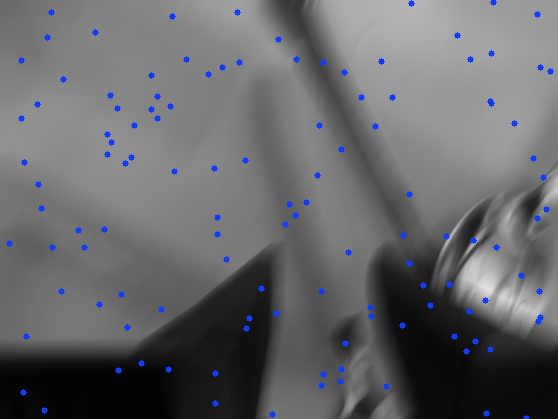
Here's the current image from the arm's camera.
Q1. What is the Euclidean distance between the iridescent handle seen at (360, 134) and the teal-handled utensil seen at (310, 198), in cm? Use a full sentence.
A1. From the iridescent handle seen at (360, 134) to the teal-handled utensil seen at (310, 198) it is 2.9 centimeters.

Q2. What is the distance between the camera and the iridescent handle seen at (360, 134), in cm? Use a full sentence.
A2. In this image, the depth of the iridescent handle seen at (360, 134) is roughly 13.0 centimeters.

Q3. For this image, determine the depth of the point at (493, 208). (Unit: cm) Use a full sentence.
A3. Seen from the camera, the point at (493, 208) lies at a depth of 12.8 centimeters.

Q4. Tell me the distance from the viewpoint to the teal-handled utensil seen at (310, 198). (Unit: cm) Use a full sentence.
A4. The z-distance from the camera to the teal-handled utensil seen at (310, 198) is 12.5 centimeters.

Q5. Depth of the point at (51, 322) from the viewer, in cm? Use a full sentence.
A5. The range from the camera to the point at (51, 322) is 12.7 centimeters.

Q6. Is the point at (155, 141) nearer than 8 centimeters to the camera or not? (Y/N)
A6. N

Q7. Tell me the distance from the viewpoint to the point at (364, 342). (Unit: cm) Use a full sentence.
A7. Relative to the camera, the point at (364, 342) sits at a depth of 12.7 centimeters.

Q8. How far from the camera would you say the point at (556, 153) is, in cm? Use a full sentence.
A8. From where the picture was taken, the point at (556, 153) is about 13.1 centimeters away.

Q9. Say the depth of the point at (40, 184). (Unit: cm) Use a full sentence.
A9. The range from the camera to the point at (40, 184) is 13.1 centimeters.

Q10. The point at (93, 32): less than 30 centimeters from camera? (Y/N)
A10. Y

